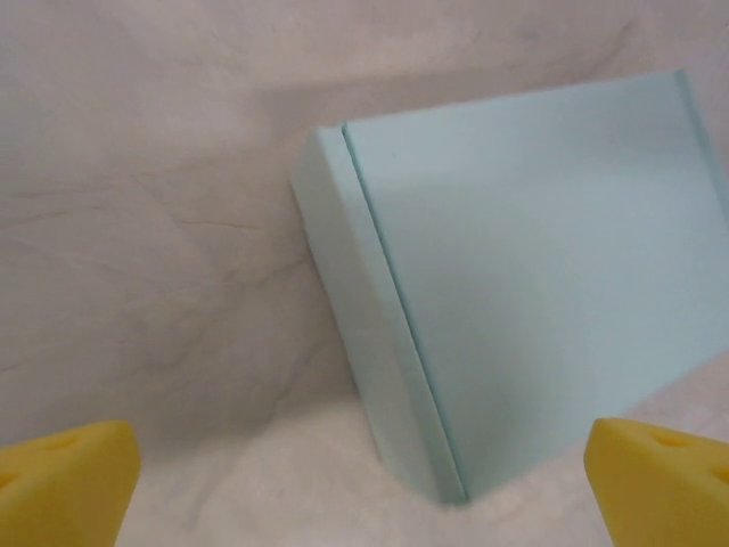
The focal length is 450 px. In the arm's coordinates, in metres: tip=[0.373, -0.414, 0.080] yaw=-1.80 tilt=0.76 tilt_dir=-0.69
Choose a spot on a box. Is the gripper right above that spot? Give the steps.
Box: at (535, 285)
Going straight down, the gripper lands at: (296, 420)
Offset right in the picture ≈ 0.057 m
Offset up in the picture ≈ 0.038 m
Picture right, in the arm's axes = (cos(yaw), sin(yaw)) = (cos(-1.80), sin(-1.80)) = (-0.227, -0.974)
Picture up, in the arm's axes = (-sin(yaw), cos(yaw)) = (0.974, -0.227)
Move = offset right × picture right + offset up × picture up = 0.057 × (-0.227, -0.974) + 0.038 × (0.974, -0.227) = (0.024, -0.064) m
Goal = tip + move = (0.373, -0.414) + (0.024, -0.064) = (0.397, -0.478) m
Distance to move = √(0.024² + (-0.064)²) = 0.068 m
Lined up (within 0.02 m)? 0.068 ≥ 0.02, so no
